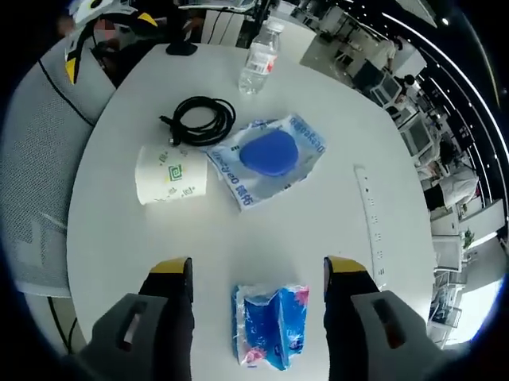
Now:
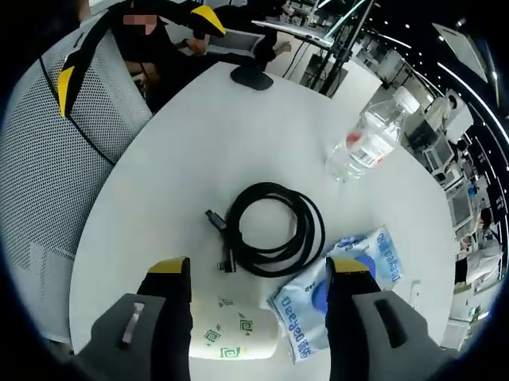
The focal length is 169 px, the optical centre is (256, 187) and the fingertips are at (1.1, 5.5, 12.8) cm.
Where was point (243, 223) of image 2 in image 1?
[182, 119]
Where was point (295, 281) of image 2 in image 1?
[221, 143]
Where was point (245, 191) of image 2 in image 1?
[182, 103]
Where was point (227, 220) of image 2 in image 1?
[173, 118]
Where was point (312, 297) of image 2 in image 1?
[240, 157]
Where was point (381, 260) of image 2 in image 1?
[299, 136]
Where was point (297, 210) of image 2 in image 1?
[218, 109]
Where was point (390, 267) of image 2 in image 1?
[310, 140]
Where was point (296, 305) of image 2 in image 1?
[227, 158]
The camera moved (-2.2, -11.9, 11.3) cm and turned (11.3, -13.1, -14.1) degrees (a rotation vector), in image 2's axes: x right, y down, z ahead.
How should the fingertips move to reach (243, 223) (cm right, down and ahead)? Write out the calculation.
In image 1: (182, 119)
Lens distortion: too large to triangulate
Depth by eye ≈ 18.4 cm
Right of the camera = (x − centre x) × depth ÷ focal length = (243 − 256) × 18.4 ÷ 169 = -1.4 cm
Down from the camera = (y − centre y) × depth ÷ focal length = (223 − 187) × 18.4 ÷ 169 = 3.9 cm
Offset = (right, down, depth) − fingertips = (-1.4, 3.9, 18.4) − (1.1, 5.5, 12.8) = (-2.5, -1.6, 5.6) cm
If I closed now, would that point be between the fingertips? no
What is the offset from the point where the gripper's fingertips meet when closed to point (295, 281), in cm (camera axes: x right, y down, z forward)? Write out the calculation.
In image 1: (221, 143)
Lens distortion: too large to triangulate
Depth by eye ≈ 15.4 cm
Right of the camera ≈ 4.1 cm
Down from the camera ≈ 9.8 cm
Offset = (right, down, depth) − fingertips = (4.1, 9.8, 15.4) − (1.1, 5.5, 12.8) = (3.0, 4.3, 2.6) cm
If I closed now, would that point be between the fingertips? no
